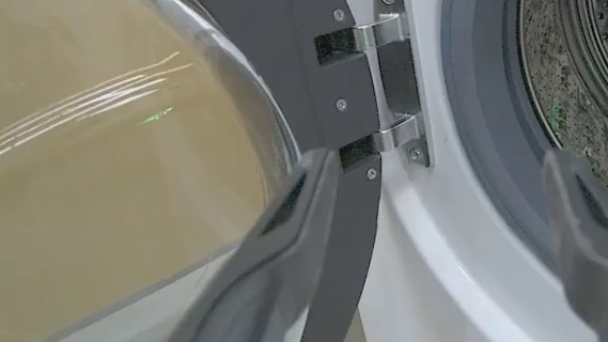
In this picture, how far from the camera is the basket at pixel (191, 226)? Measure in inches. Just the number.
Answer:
Not in the image
Give a pixel on the washing machine, and its distance along the optical axis in inches.
Answer:
(411, 312), 18.1 inches
the depth at the spot at (286, 264)? Measure in inches. Just the number.
Answer:
3.5
